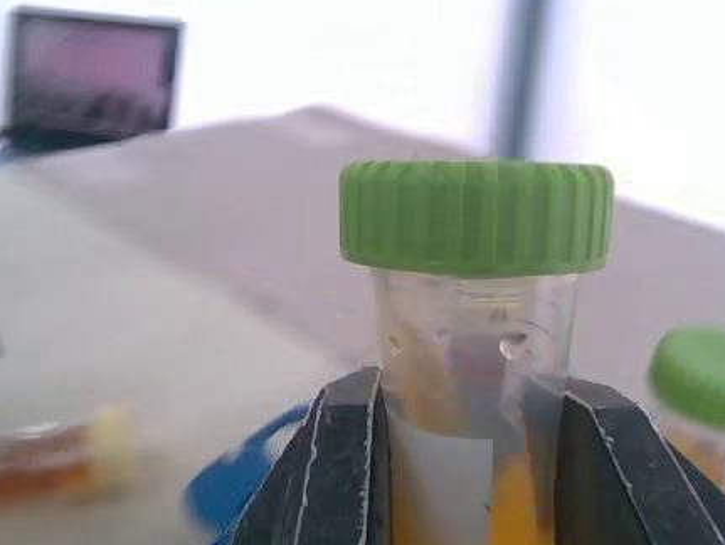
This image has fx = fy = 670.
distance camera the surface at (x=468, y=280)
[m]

Roughly 0.071 m.

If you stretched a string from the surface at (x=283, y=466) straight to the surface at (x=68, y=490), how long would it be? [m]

Roughly 0.234 m.

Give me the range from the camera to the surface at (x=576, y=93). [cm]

Roughly 88.1 cm.

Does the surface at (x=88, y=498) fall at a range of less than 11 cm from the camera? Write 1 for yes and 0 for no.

0

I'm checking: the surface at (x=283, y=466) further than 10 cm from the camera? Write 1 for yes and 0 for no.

0

